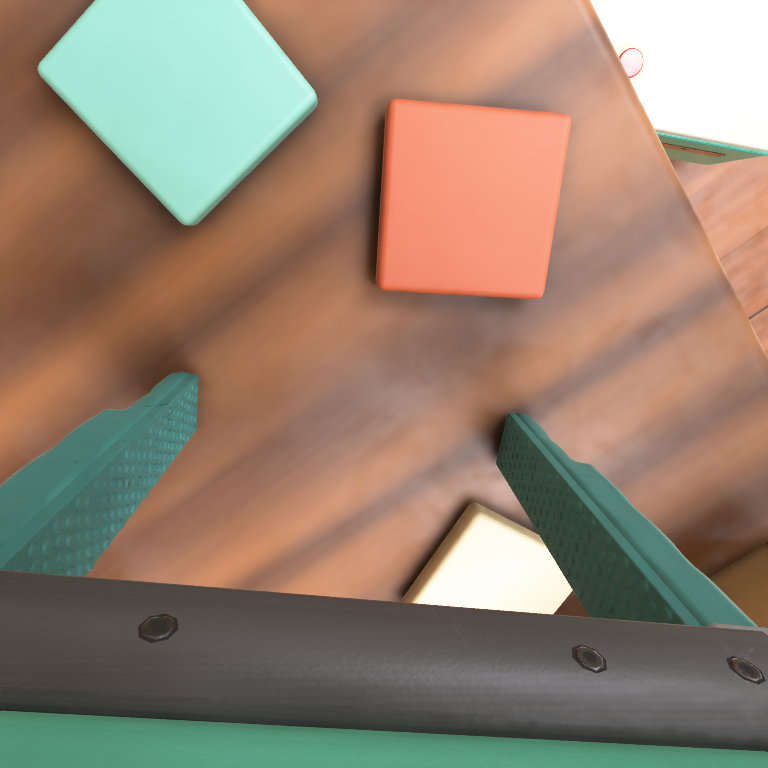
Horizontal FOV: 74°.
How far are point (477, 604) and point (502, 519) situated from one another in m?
0.041

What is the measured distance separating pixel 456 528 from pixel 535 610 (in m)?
0.054

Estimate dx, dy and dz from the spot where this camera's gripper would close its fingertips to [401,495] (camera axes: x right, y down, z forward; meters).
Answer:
(0.020, 0.033, 0.012)

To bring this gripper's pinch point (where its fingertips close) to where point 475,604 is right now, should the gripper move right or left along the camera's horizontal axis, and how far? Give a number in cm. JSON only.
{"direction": "right", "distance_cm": 5.3}

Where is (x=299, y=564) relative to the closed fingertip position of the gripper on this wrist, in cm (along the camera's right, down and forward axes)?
(-2.6, 6.6, 2.0)

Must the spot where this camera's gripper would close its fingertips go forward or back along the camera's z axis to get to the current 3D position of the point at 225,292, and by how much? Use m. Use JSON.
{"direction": "back", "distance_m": 0.019}

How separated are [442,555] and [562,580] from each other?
55mm

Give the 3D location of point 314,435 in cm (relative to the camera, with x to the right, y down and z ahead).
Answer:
(-2.9, 2.1, 20.8)

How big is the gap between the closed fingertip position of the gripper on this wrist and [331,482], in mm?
30

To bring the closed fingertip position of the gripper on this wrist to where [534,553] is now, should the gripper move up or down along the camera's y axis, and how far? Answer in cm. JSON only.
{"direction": "down", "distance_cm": 5.8}

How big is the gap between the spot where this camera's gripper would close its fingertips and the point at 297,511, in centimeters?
4.9

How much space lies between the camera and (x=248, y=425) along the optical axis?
20.5cm

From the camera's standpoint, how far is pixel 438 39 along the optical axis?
6.61 inches

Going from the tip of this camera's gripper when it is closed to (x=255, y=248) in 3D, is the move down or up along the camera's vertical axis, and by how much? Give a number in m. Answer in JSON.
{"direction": "up", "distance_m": 0.065}

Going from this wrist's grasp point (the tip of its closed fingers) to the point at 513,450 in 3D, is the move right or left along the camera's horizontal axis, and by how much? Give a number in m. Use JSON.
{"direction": "right", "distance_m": 0.063}

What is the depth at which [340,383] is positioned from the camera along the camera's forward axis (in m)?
0.202

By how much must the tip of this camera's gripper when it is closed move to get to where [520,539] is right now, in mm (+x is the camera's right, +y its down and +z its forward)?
(71, 51, 9)

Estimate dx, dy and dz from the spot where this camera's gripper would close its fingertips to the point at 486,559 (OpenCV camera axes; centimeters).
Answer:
(5.6, 6.1, 1.0)

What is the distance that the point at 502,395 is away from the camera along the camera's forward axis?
208mm

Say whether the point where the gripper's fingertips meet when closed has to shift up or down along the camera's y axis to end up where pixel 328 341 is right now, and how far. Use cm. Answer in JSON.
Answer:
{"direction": "up", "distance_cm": 3.2}
